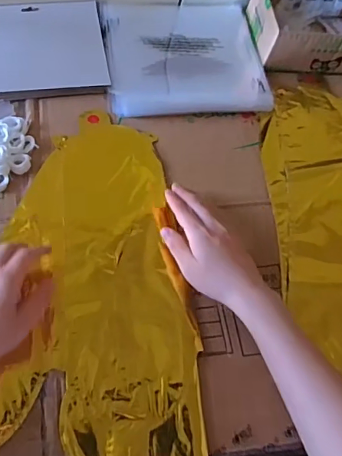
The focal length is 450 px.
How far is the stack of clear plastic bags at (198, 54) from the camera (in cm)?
63.2
